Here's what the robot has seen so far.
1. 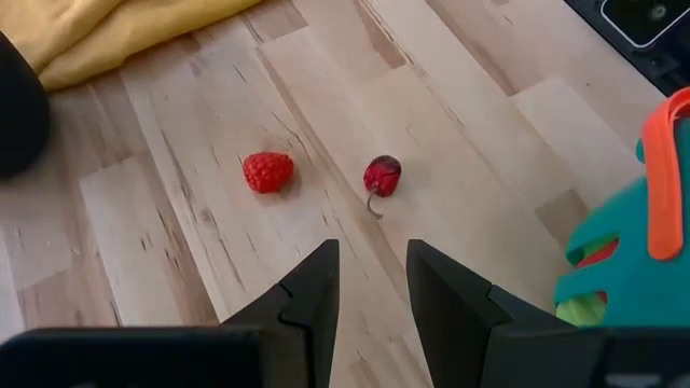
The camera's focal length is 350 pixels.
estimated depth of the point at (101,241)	19.2 cm
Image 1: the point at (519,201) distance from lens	20.5 cm
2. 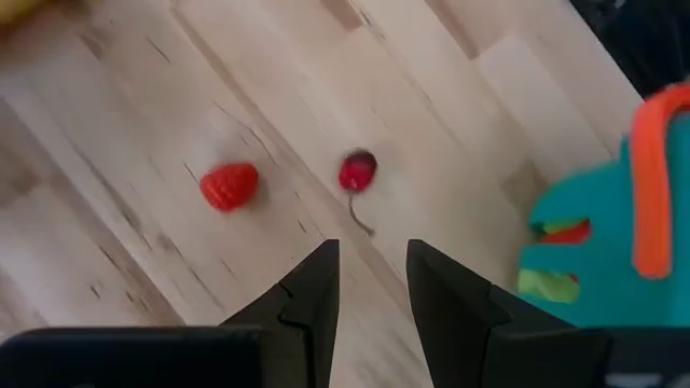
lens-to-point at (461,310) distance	6.8 cm
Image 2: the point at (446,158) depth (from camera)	20.8 cm
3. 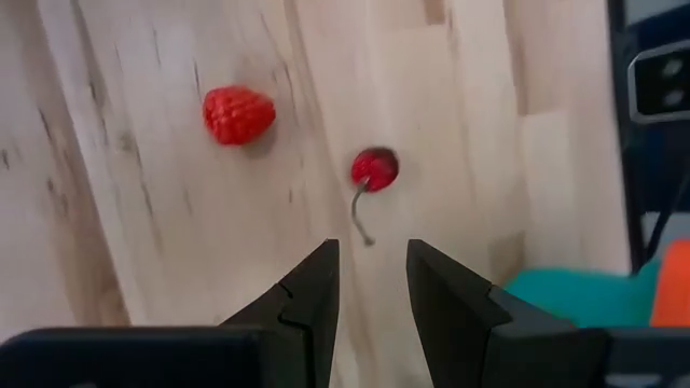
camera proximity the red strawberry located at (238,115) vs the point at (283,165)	the red strawberry located at (238,115)
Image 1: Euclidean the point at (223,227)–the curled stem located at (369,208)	8.3 cm
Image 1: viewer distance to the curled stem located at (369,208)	20.2 cm
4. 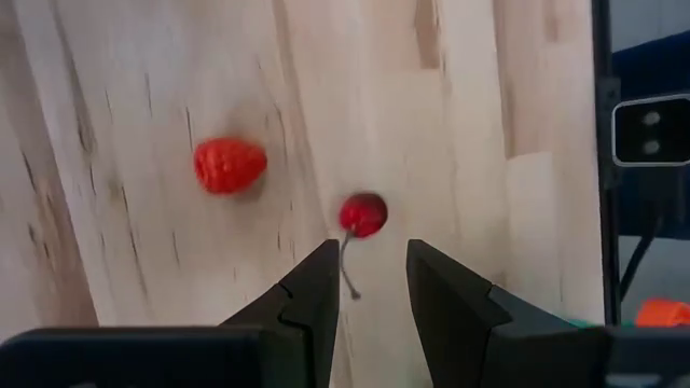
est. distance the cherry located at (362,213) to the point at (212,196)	6.5 cm
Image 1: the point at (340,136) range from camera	21.9 cm
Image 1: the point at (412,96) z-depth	23.0 cm
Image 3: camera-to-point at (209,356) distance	3.5 cm
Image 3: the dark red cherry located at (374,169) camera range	15.8 cm
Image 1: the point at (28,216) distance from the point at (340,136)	18.5 cm
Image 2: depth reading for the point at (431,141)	20.7 cm
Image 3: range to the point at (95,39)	12.7 cm
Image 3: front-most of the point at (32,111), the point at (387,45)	the point at (32,111)
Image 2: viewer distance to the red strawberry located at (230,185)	16.2 cm
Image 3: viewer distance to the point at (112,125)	13.0 cm
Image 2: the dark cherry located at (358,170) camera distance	18.0 cm
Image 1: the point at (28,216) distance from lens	19.7 cm
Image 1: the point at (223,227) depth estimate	19.6 cm
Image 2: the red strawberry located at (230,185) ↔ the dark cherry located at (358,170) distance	6.3 cm
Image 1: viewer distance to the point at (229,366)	3.6 cm
